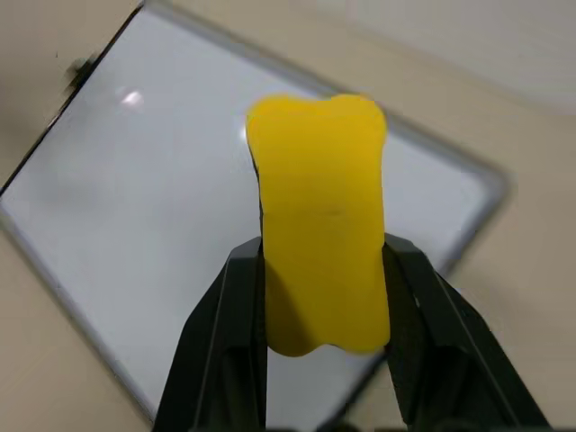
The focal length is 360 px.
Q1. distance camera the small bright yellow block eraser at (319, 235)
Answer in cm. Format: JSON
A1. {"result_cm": 8.7}

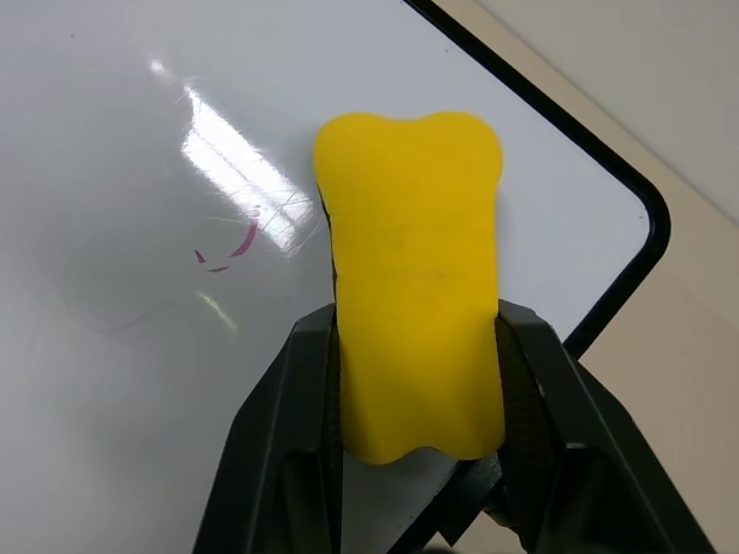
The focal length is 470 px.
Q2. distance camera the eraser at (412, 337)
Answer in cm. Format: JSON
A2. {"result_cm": 8.6}

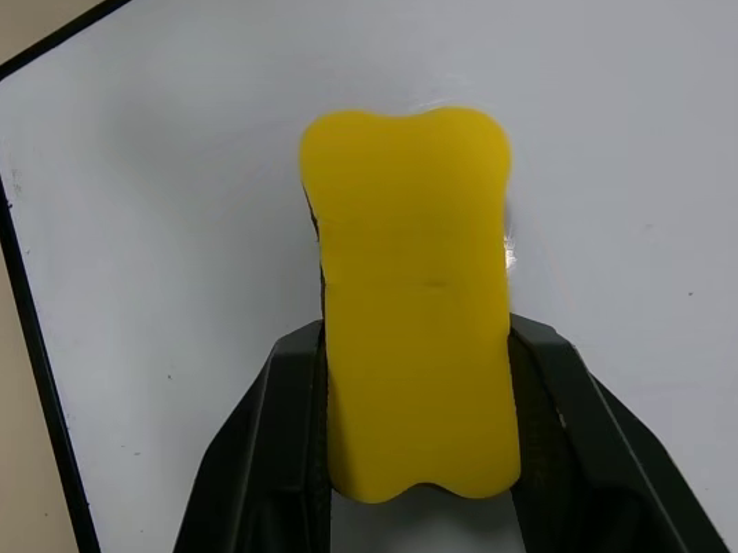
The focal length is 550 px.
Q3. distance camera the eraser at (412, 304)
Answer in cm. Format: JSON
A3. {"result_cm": 8.5}

